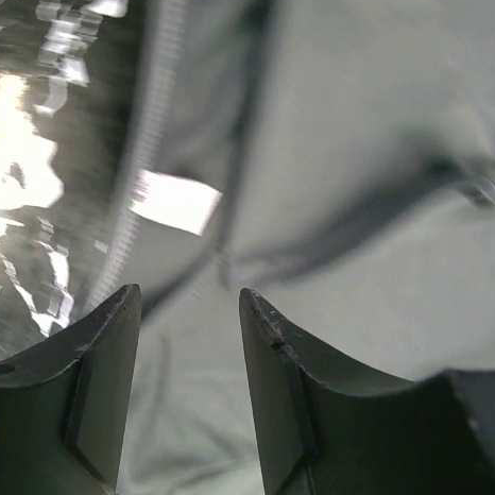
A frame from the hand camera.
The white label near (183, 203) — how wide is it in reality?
Approx. 2.3 cm.

